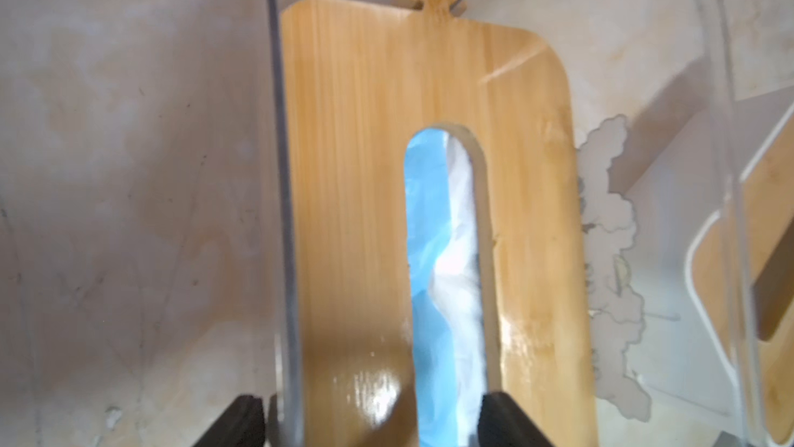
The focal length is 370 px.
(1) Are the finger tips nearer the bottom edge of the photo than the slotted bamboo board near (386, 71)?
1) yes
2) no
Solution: 1) yes
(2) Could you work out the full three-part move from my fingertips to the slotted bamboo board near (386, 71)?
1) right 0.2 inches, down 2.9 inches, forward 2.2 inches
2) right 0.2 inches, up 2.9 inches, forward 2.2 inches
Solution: 2) right 0.2 inches, up 2.9 inches, forward 2.2 inches
